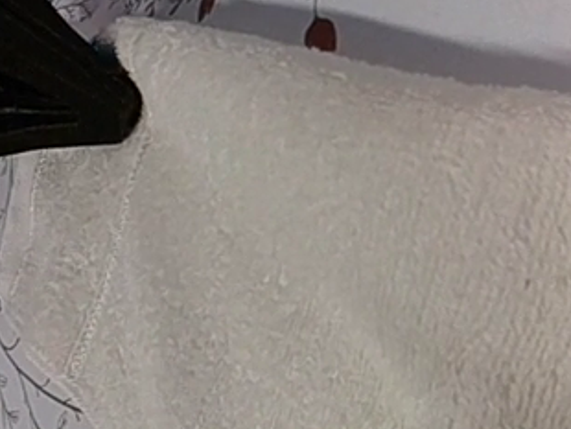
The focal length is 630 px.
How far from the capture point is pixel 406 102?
10.6 centimetres

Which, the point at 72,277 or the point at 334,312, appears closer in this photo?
the point at 334,312

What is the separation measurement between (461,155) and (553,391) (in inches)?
1.51

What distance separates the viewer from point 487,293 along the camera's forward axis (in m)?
0.087

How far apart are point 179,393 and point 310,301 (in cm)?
4.6

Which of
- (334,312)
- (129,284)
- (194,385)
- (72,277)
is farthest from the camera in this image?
(72,277)

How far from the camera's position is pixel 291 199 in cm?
12.2

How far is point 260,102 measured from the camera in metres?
0.133

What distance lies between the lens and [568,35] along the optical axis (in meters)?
0.092

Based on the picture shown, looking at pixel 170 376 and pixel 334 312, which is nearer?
pixel 334 312

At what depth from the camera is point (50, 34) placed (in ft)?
0.561

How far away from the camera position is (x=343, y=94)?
117 millimetres

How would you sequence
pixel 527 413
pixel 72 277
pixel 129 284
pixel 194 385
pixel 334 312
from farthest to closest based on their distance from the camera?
pixel 72 277 → pixel 129 284 → pixel 194 385 → pixel 334 312 → pixel 527 413

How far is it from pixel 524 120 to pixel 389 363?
1.75 inches

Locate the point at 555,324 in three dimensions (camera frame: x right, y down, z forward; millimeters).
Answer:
(36, 15, 78)

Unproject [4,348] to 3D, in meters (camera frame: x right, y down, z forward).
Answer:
(-0.126, 0.060, 0.259)

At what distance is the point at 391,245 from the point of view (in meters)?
0.101

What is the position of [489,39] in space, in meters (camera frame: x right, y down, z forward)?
(0.036, -0.031, 0.104)

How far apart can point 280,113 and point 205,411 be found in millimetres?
66

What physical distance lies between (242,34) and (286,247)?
2.34 inches

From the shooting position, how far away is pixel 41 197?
206mm
